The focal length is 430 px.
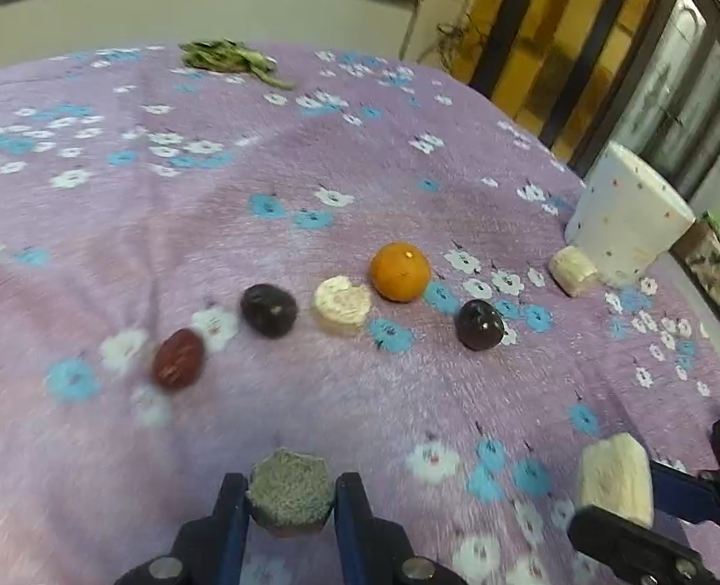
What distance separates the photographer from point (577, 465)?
19.7 centimetres

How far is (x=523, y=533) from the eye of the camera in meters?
0.160

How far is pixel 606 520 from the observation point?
0.369ft

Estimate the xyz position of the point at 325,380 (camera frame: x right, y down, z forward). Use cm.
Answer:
(-1.5, 3.8, 18.4)

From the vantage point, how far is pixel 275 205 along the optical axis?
260mm

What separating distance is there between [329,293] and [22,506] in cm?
16.1

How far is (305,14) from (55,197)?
115.1cm

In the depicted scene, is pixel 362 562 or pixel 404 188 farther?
pixel 404 188

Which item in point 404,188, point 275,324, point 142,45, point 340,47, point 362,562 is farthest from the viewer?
point 340,47

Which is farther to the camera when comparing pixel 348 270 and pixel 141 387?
pixel 348 270

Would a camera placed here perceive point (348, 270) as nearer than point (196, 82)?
Yes

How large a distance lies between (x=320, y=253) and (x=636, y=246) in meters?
0.264

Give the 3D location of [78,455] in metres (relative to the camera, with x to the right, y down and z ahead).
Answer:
(-0.103, 0.057, 0.125)

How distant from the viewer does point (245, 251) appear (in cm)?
22.4

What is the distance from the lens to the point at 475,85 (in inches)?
53.68

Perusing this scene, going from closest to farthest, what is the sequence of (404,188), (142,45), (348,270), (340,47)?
(348,270), (404,188), (142,45), (340,47)

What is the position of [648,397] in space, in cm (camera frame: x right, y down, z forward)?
(21.6, 6.3, 25.9)

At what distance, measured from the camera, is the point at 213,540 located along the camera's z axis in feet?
0.248

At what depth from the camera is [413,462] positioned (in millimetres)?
169

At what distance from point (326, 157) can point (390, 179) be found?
0.169 ft

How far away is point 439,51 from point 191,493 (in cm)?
155.9

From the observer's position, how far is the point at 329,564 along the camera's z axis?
0.130 meters

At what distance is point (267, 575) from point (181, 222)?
0.187m
